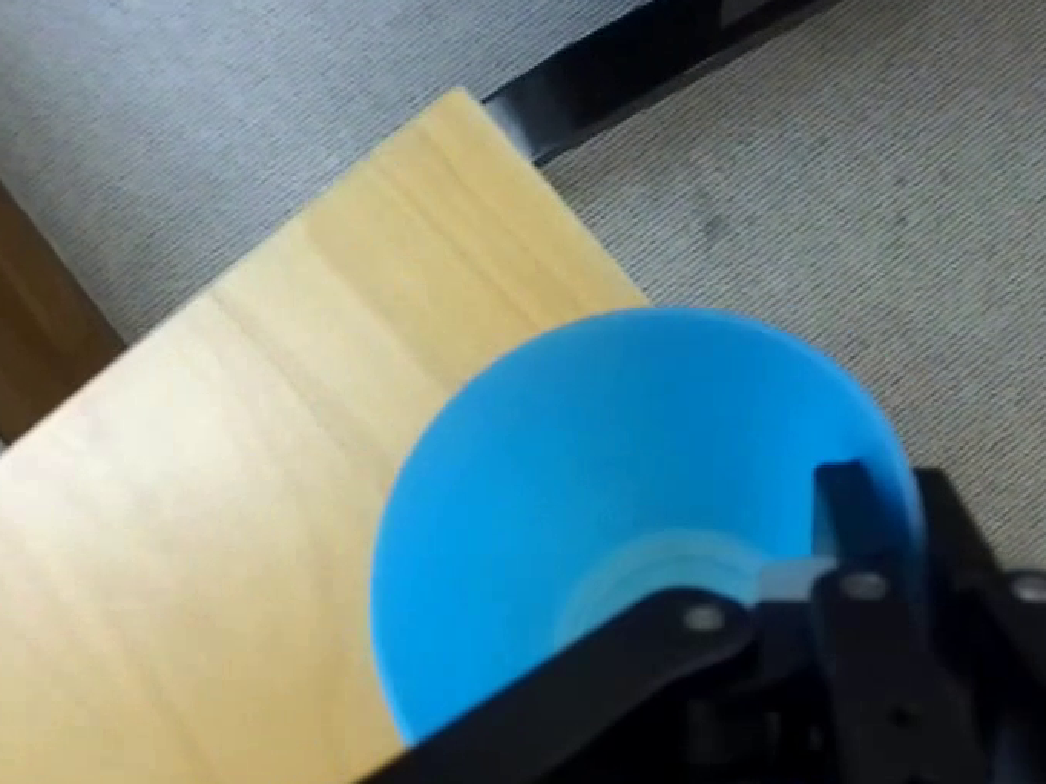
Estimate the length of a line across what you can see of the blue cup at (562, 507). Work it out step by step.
Physical size: about 7.7 cm
Edge pixels: (373, 575), (869, 398)
Size in pixels = sqrt((869 - 373)^2 + (575 - 398)^2) = 527 px
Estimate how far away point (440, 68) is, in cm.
108.9
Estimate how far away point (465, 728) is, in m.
0.102
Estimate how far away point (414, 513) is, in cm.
16.8
